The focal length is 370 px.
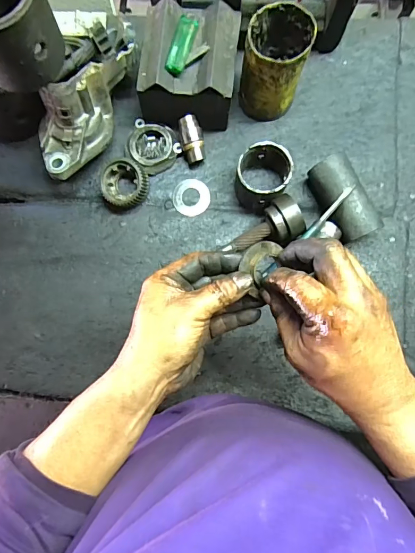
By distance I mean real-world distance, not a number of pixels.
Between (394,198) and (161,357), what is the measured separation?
0.42 m

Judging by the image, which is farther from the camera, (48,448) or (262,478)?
(48,448)

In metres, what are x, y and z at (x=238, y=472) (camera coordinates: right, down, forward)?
(0.021, 0.133, 0.247)

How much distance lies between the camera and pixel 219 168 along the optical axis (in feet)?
1.79

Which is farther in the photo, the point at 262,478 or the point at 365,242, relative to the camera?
the point at 365,242

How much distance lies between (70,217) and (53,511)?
1.266 ft

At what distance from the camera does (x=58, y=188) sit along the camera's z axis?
21.14 inches

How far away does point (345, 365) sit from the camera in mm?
271

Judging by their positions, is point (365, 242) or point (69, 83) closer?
point (69, 83)

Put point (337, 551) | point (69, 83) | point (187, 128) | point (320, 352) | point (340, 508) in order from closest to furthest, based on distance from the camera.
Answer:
point (337, 551), point (340, 508), point (320, 352), point (69, 83), point (187, 128)

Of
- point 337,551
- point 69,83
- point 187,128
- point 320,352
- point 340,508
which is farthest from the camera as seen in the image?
point 187,128

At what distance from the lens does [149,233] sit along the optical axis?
52.8 centimetres

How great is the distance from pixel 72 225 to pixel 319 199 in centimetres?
34.5

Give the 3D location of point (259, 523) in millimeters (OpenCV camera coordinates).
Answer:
(29, 144, 210)

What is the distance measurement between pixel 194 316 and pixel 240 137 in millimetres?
350

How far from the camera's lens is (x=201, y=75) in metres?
0.48

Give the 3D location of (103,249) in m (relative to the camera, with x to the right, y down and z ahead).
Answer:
(-0.150, -0.038, 0.524)

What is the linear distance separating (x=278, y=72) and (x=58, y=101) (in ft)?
0.87

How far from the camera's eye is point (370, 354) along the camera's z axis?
27.1 centimetres

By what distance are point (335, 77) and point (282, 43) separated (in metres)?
0.10

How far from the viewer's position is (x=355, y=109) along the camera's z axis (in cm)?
56.5

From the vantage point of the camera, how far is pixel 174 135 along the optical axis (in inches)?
21.20

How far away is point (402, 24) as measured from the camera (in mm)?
584
